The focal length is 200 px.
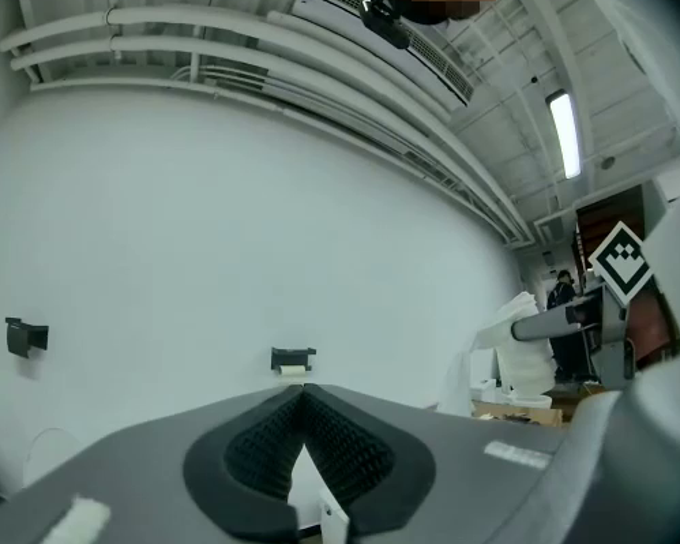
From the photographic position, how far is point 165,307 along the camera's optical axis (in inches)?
23.70

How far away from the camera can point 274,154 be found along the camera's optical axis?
3.464ft

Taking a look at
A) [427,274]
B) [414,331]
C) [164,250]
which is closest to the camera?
[164,250]

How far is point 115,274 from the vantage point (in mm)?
510

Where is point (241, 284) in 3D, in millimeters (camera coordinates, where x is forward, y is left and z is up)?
(788, 406, -49)

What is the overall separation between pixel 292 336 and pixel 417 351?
2.899ft

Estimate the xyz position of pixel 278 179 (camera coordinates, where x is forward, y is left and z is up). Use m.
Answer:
(1.025, 0.318, 0.505)

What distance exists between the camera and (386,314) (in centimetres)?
119.8

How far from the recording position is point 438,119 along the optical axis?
1315 mm

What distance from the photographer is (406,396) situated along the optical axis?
1170 mm

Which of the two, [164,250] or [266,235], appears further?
[266,235]

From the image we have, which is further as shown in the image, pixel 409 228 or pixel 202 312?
pixel 409 228

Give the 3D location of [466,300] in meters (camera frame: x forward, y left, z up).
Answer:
(1.856, -1.219, -0.261)

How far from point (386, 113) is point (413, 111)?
0.185m

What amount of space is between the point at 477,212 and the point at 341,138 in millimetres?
1903

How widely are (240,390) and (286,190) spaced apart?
991 millimetres

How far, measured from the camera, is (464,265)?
1987mm

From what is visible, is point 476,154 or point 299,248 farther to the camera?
point 476,154

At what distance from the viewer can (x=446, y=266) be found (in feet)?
5.750

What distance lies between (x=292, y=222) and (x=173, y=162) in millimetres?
667

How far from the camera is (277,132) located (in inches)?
43.84

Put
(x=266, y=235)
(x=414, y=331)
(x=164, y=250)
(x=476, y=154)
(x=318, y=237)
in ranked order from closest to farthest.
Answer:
(x=164, y=250) → (x=266, y=235) → (x=318, y=237) → (x=414, y=331) → (x=476, y=154)

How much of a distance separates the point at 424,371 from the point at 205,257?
4.833 feet
